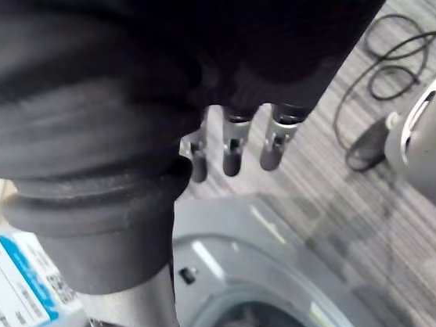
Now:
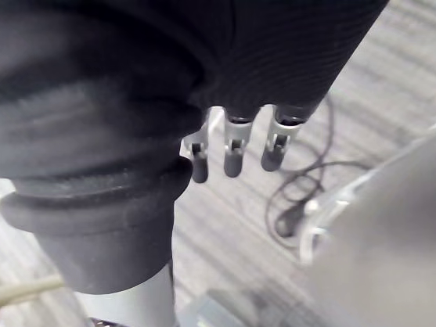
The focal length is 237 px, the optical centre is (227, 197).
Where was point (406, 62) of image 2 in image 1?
out of view
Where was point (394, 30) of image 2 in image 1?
out of view
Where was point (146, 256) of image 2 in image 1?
on the gripper
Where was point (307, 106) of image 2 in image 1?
on the gripper
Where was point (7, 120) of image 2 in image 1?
on the gripper
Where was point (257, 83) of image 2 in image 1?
on the gripper
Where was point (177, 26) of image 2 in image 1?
on the gripper
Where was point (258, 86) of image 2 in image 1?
on the gripper
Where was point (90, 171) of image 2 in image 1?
on the gripper
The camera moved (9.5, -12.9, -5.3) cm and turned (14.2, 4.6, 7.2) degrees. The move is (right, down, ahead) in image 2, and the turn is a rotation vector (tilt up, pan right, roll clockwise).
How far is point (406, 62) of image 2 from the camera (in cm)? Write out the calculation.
Same point in image 1: out of view, so can't triangulate
Estimated depth ≈ 55.7 cm
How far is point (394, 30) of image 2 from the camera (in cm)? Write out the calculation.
Same point in image 1: out of view, so can't triangulate
Estimated depth ≈ 56.4 cm
